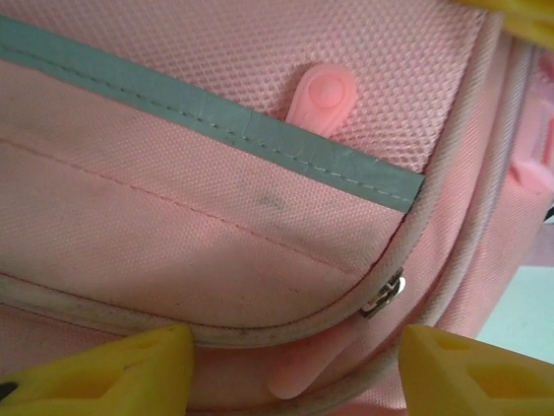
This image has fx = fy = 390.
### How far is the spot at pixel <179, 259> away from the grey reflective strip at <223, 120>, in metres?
About 0.037 metres.

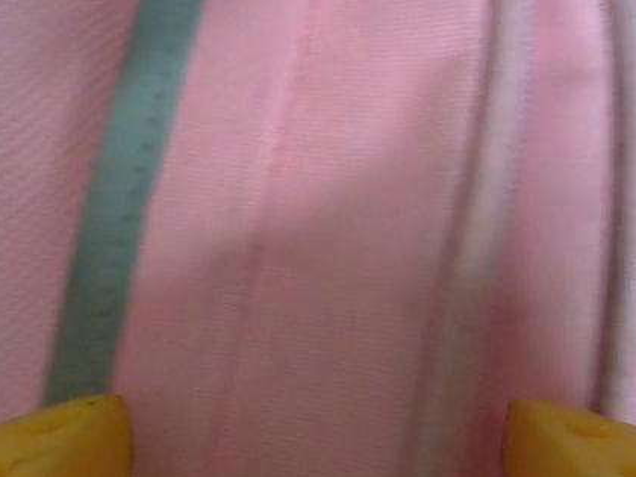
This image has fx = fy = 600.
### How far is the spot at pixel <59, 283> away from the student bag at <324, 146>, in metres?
About 0.047 metres.

